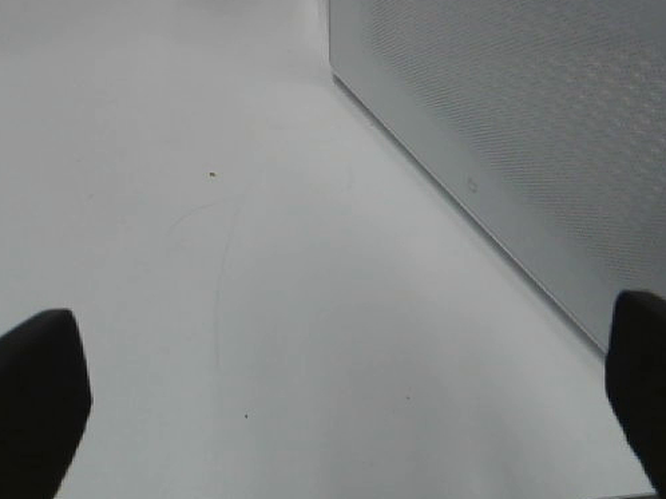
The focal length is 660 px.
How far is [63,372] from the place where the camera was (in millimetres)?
115

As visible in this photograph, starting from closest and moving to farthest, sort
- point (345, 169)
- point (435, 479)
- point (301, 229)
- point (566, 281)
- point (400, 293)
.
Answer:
point (435, 479) < point (566, 281) < point (400, 293) < point (301, 229) < point (345, 169)

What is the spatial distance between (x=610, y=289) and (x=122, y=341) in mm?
278

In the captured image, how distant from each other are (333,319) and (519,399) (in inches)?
4.56

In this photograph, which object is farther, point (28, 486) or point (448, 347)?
point (448, 347)

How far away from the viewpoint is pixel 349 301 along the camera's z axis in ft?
1.357

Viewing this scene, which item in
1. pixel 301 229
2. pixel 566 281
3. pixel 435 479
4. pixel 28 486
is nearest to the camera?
pixel 28 486

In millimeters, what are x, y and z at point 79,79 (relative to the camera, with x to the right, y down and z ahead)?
(-210, -141, 546)

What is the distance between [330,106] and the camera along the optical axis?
520mm

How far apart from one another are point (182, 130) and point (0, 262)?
0.514ft

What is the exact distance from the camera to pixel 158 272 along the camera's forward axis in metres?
0.431

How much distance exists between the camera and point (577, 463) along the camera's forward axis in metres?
0.353

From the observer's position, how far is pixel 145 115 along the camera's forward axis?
1.704 ft

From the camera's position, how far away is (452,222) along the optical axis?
448 mm

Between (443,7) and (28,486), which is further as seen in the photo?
(443,7)

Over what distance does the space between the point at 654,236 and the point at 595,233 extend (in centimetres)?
3.8

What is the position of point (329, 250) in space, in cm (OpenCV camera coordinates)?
(-0.2, 0.1, 43.7)

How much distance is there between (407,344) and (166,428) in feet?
0.466

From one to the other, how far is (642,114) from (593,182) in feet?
0.170

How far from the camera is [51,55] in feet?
1.859

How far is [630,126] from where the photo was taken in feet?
0.925

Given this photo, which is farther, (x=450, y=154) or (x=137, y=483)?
(x=450, y=154)

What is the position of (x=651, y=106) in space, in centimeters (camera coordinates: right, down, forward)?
(13.1, -5.9, 26.7)
